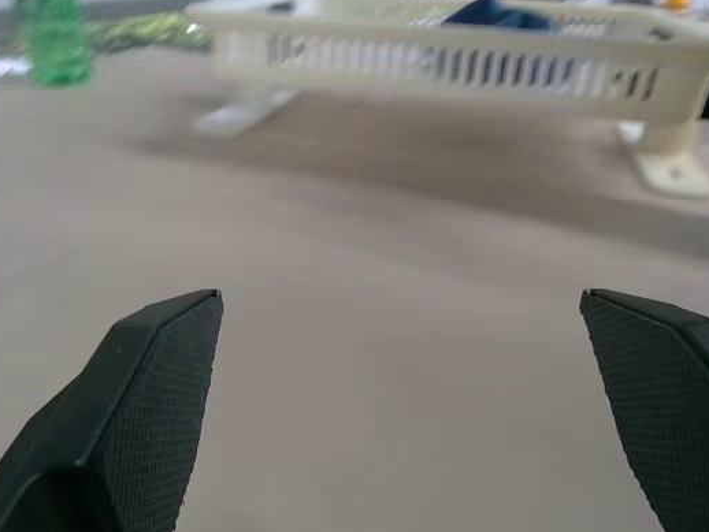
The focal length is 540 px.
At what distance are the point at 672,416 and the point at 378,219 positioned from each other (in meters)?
0.236

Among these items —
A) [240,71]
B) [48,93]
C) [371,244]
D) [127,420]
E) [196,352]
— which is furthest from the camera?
[48,93]

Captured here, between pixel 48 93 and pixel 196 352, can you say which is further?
pixel 48 93

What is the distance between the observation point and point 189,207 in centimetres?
31.0

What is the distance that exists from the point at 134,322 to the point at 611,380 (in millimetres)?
79

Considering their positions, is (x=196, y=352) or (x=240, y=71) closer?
(x=196, y=352)

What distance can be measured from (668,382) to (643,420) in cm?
1.0

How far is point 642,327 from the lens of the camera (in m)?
0.082

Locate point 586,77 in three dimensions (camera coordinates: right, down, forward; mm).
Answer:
(136, -111, 315)

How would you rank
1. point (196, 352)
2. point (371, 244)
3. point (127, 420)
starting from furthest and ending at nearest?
point (371, 244) → point (196, 352) → point (127, 420)

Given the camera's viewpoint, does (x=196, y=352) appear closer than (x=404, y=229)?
Yes

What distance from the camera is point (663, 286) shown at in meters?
0.252

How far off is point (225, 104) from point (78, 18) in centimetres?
20.1

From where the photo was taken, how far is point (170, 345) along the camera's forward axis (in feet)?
0.252

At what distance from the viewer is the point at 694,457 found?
0.070 metres

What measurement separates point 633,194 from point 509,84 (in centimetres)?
11.1

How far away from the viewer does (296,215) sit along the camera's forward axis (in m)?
0.304

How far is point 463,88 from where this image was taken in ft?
1.095

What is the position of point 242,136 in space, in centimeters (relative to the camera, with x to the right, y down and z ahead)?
(-8.6, -10.0, 41.5)

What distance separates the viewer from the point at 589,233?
0.983 ft

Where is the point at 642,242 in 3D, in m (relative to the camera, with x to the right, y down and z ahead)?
(0.157, -0.013, 0.292)

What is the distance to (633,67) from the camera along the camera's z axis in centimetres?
30.7

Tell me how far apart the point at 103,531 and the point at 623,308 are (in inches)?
3.21
